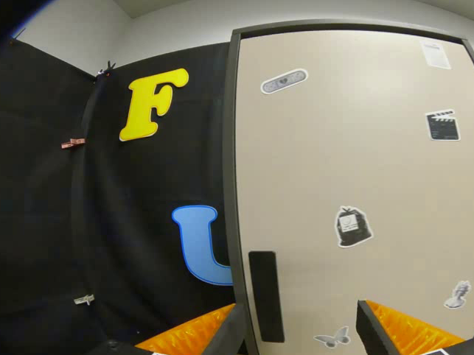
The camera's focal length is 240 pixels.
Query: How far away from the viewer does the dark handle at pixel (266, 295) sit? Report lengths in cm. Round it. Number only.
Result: 26
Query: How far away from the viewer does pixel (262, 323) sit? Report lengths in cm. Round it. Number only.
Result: 26
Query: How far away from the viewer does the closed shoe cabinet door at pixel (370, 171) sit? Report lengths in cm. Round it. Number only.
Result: 23
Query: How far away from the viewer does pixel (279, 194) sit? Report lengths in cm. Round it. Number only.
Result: 26
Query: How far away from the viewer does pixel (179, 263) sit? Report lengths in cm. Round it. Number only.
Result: 79
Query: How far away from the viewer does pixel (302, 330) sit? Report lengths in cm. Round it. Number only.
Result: 24
